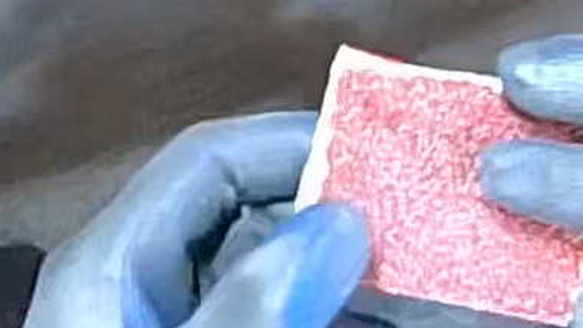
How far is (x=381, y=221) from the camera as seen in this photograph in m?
0.293

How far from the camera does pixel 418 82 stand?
29.3 centimetres

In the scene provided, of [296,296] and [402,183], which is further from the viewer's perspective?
[402,183]

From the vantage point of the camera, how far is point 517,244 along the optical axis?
0.951 ft

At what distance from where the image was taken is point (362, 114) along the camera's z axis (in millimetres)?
294

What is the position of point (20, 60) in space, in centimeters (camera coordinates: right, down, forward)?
(-22.1, -8.5, 90.9)

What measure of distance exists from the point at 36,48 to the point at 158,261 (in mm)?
660

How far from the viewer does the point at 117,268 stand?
286 millimetres

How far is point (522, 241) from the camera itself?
0.290 m

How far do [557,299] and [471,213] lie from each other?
3.2 cm

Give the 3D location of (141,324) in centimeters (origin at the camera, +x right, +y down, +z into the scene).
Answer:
(-3.9, 4.1, 28.5)

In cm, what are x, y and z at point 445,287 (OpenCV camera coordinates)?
(4.1, 3.3, 29.0)

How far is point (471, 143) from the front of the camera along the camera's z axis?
0.957ft

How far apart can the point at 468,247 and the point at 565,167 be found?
0.037 m

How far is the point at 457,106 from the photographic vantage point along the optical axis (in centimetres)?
29.2

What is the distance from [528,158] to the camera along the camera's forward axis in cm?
27.0

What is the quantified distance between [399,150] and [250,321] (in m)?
0.063

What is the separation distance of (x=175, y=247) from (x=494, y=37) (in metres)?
0.650
